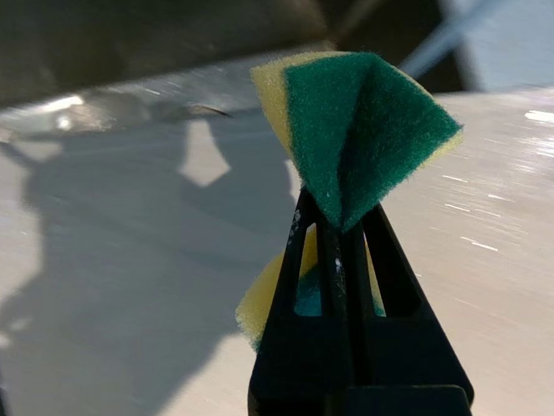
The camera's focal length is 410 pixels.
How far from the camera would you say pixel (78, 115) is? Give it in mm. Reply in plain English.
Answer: Pixel (78, 115) appears at a camera distance of 507mm.
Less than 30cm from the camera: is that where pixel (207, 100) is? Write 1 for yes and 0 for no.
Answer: 0
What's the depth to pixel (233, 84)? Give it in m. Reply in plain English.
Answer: The depth of pixel (233, 84) is 0.570m.
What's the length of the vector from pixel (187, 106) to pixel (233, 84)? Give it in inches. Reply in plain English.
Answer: Going straight from pixel (187, 106) to pixel (233, 84) covers 2.8in.
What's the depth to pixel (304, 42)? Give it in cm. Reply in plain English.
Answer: From the lens, pixel (304, 42) is about 57.4cm away.
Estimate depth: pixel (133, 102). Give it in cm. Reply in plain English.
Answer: Relative to the camera, pixel (133, 102) sits at a depth of 53.6cm.
